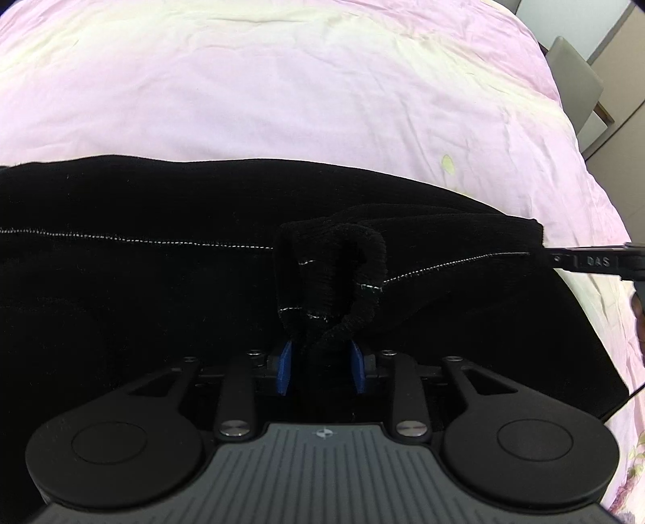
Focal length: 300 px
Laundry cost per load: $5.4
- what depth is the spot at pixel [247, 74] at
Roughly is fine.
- ~25 cm
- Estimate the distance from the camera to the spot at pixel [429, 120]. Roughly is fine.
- ~30 cm
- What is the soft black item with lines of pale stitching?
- A piece of black fabric
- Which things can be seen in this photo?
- A black stitched fabric, a pastel pink and yellow sheet, a black and grey gripper, another dark tool at the right, and part of a grey chair.
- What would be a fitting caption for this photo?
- A gripper reaches toward a bunched fold of black fabric on a pastel bed sheet.
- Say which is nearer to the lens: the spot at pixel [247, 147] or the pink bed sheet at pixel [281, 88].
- the spot at pixel [247, 147]
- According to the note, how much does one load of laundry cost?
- $5.4
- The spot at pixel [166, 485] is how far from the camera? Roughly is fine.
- ~4 cm
